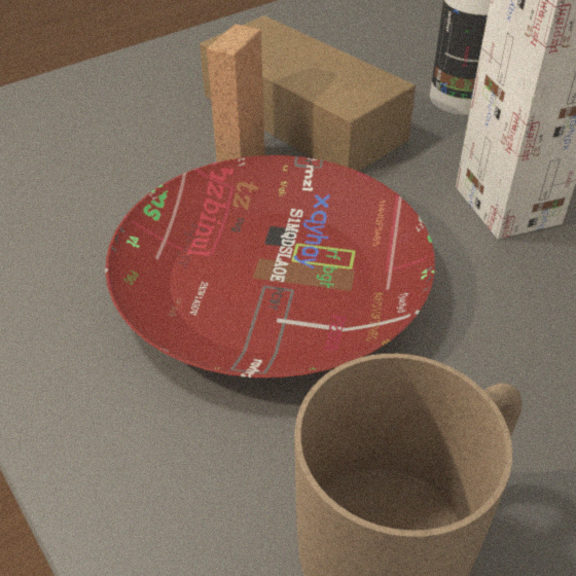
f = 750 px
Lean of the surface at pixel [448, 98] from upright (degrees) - 1 deg
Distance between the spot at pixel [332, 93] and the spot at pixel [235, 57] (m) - 0.096 m
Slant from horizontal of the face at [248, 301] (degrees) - 0 deg
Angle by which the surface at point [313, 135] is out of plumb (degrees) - 0 deg
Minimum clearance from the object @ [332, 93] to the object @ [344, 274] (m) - 0.022 m
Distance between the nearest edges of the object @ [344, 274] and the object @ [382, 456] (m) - 0.049 m
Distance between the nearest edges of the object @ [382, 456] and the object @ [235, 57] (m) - 0.262 m
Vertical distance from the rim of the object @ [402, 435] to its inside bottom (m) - 0.086 m
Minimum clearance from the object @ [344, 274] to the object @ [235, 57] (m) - 0.008 m
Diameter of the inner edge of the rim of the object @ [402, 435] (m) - 0.081 m
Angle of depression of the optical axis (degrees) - 45 deg
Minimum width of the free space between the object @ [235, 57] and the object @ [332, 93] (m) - 0.023 m
